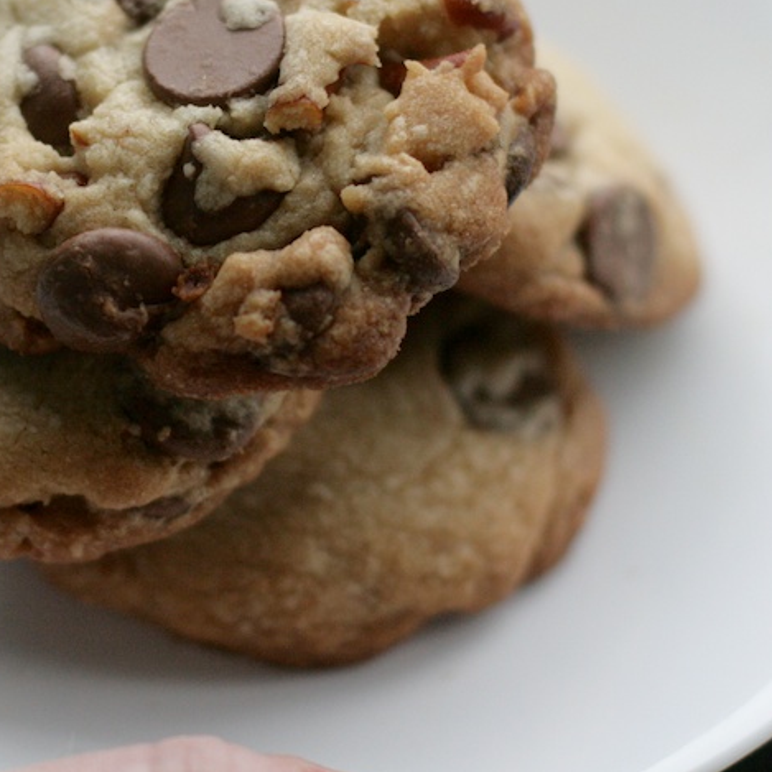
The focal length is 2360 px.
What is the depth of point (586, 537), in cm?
25.7
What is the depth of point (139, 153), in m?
0.217
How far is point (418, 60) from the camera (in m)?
0.222
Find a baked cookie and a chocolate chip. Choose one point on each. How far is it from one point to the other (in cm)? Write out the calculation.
Baked cookie: at (216, 120), depth ≈ 21.7 cm
Chocolate chip: at (106, 287), depth ≈ 21.2 cm
Offset across the image ≈ 1.8 cm
Depth offset = 21.7 − 21.2 = 0.5 cm
Distance = √(offset across the image² + depth offset²) = √(1.8² + 0.5²) = 1.9 cm
